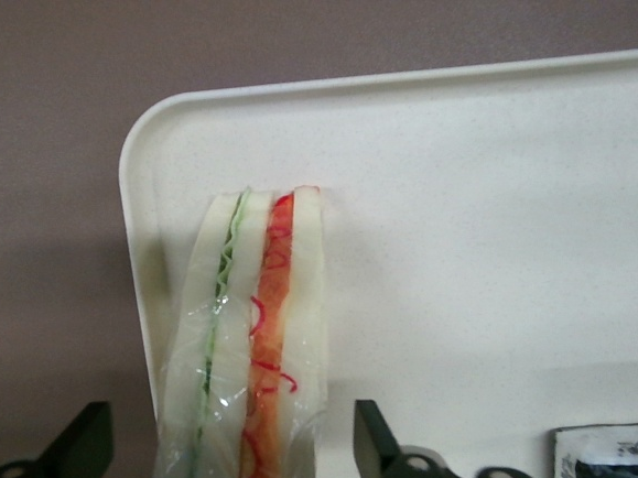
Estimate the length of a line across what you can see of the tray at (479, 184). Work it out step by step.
Real size ≈ 17.1 cm
Opposite edges: (375, 76), (409, 442)
Size in the image = sqrt((409 - 375)^2 + (442 - 76)^2) = 368 px
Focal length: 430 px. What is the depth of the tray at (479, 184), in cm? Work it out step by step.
Depth = focal length * real size / size in the image = 430 * 17.1 / 368 = 20.0 cm
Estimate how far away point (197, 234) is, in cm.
19.6
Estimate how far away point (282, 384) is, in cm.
13.3
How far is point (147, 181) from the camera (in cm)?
19.4
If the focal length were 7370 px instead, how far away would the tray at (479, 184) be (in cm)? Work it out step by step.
Depth = focal length * real size / size in the image = 7370 * 17.1 / 368 = 342.5 cm
